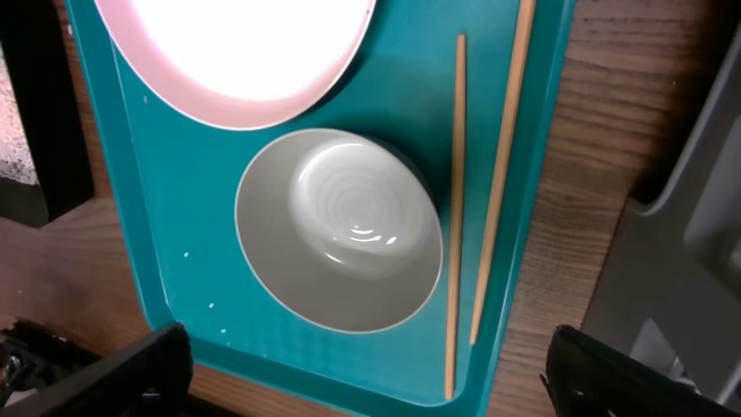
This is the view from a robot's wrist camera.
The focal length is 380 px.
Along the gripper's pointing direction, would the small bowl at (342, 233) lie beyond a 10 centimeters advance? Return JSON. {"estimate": true}
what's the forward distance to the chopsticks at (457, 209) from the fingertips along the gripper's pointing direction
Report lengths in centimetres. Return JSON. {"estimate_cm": 12.7}
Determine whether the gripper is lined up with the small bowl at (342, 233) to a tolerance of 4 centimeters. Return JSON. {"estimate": false}
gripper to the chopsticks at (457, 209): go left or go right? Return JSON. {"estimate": "right"}
